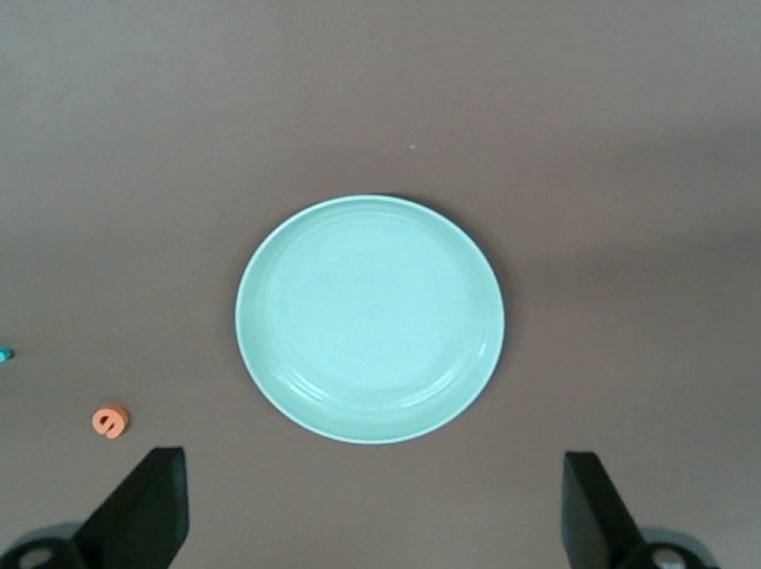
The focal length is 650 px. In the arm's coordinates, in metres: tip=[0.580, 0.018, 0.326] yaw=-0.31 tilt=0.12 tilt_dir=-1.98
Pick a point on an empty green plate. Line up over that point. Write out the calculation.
Empty green plate: at (372, 319)
Where the gripper would land: (409, 213)
Gap right in the picture: about -0.031 m
Gap up in the picture: about -0.086 m
Picture right, in the arm's axes = (cos(yaw), sin(yaw)) = (cos(-0.31), sin(-0.31)) = (0.952, -0.305)
Picture up, in the arm's axes = (-sin(yaw), cos(yaw)) = (0.305, 0.952)
Move = gap right * picture right + gap up * picture up = -0.031 * (0.952, -0.305) + (-0.086) * (0.305, 0.952) = (-0.056, -0.072) m
Target = tip + move = (0.580, 0.018) + (-0.056, -0.072) = (0.524, -0.054) m
Distance to move = sqrt((-0.056)^2 + (-0.072)^2) = 0.091 m
Lined up before the move (within 0.02 m)? 0.091 >= 0.02, so no
